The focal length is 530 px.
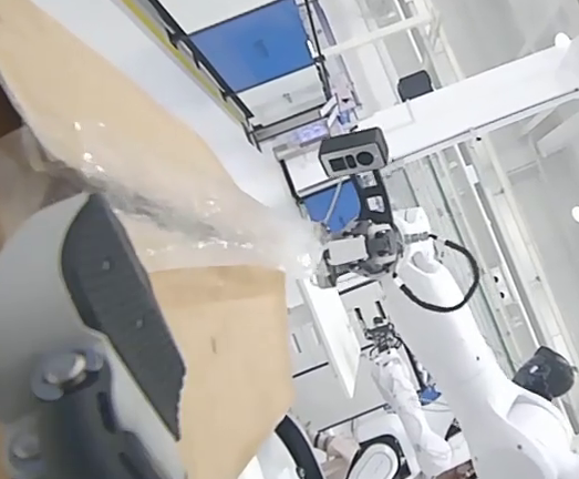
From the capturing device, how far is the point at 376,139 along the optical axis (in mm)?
515

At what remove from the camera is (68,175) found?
0.175m

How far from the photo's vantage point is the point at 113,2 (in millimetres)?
3036

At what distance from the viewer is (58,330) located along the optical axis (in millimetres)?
88

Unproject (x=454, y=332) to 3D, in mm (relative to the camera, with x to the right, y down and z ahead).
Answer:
(189, 107, 594)

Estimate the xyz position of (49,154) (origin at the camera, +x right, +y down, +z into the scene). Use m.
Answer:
(-0.071, -0.026, 0.169)

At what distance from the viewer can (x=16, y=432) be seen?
88 mm

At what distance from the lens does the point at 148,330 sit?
0.108 m

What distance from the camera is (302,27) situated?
13.481 feet

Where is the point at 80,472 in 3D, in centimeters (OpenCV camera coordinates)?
(-2.7, 3.1, 7.5)

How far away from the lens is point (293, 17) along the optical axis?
3.959m

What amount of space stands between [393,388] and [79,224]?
1980 millimetres

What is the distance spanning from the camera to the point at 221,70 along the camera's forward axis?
455.2cm
